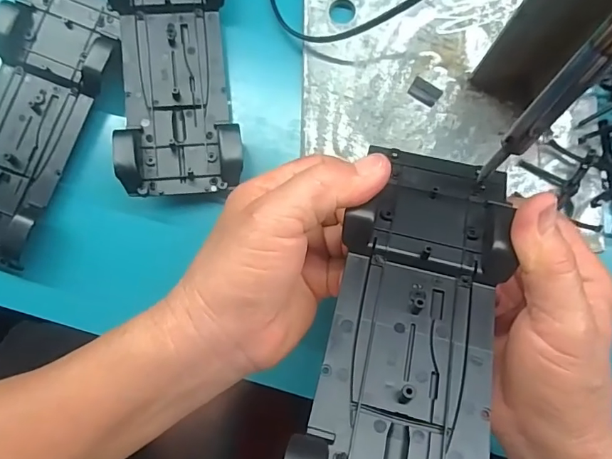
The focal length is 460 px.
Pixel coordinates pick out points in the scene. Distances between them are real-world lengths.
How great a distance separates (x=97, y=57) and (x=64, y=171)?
79 mm

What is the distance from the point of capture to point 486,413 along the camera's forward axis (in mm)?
180

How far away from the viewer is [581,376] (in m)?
0.198

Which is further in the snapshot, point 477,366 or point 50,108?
point 50,108

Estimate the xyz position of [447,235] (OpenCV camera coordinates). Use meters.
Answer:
(0.067, 0.003, 0.222)

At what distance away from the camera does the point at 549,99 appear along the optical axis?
7.50 inches

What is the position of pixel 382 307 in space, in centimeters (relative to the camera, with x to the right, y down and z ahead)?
(3.3, 3.4, 20.3)

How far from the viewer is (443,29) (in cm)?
33.4

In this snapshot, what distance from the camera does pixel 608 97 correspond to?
12.97 inches

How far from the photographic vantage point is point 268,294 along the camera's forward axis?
0.646ft

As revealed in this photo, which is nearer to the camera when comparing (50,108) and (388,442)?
(388,442)

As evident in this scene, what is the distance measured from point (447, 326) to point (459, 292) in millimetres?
19

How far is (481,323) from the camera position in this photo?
7.94 inches

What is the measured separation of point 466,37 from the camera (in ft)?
1.092

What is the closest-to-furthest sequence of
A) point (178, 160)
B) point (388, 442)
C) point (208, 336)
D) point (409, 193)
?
point (388, 442) < point (208, 336) < point (409, 193) < point (178, 160)

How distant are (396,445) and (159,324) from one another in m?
0.110

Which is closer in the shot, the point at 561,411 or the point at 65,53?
the point at 561,411

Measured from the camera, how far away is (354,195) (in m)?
0.205

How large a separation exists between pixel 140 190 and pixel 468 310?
0.212 m

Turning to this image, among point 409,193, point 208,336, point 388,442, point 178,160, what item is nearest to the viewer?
point 388,442

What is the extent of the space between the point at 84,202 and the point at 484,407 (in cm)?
28.2

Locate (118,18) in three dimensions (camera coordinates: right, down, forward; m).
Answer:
(-0.130, -0.144, 0.325)

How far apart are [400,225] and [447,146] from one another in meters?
0.122
